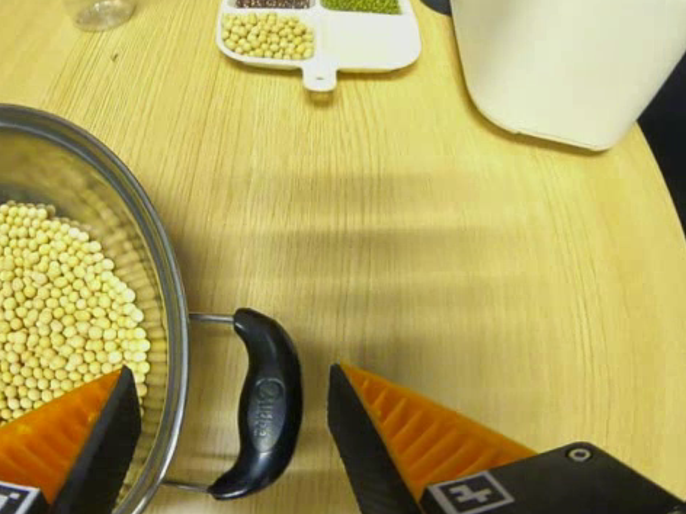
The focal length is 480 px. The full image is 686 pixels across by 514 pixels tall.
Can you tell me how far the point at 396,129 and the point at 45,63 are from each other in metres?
0.300

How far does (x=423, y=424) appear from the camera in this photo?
123 mm

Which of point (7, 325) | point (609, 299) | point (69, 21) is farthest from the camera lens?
point (69, 21)

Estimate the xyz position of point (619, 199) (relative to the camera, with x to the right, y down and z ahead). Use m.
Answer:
(0.207, -0.035, 0.299)

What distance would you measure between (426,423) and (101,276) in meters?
0.183

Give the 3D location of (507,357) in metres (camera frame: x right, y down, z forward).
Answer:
(0.093, 0.065, 0.242)

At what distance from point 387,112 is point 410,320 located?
0.162 metres

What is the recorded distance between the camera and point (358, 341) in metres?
0.236

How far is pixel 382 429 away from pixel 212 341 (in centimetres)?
13.0

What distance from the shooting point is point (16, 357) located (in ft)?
0.636

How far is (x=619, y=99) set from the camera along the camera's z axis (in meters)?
0.253

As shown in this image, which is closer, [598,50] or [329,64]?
[598,50]

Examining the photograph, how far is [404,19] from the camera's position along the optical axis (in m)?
0.335

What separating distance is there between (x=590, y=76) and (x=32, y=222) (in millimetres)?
355

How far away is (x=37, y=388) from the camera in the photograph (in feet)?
0.623

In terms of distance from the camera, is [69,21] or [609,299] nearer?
[609,299]

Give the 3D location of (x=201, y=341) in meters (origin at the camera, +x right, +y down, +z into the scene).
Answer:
(-0.069, 0.051, 0.225)

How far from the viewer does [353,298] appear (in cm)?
24.7

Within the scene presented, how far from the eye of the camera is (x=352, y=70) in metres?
0.305

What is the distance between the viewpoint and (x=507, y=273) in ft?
0.867

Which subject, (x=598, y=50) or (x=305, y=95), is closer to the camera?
(x=598, y=50)

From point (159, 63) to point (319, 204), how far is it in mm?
189

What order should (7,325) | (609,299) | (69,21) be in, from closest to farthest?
(7,325) < (609,299) < (69,21)
